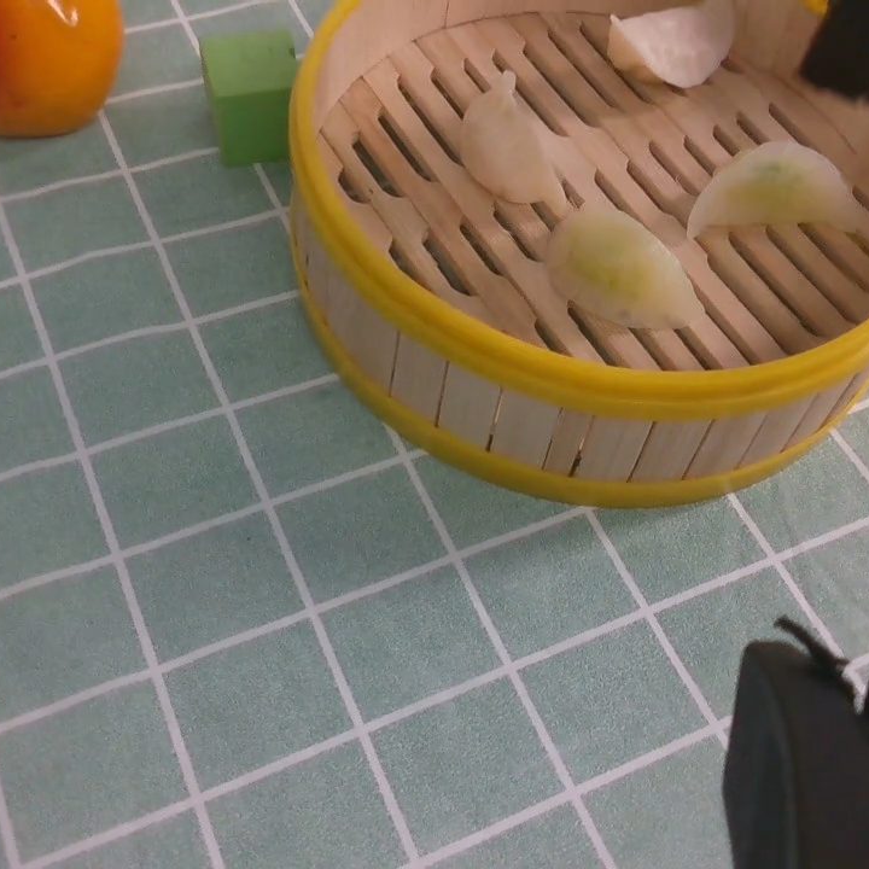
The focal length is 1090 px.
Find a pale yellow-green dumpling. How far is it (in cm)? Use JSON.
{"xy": [779, 188], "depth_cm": 38.6}
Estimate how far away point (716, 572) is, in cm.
35.0
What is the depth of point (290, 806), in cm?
29.9
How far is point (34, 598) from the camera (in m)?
0.33
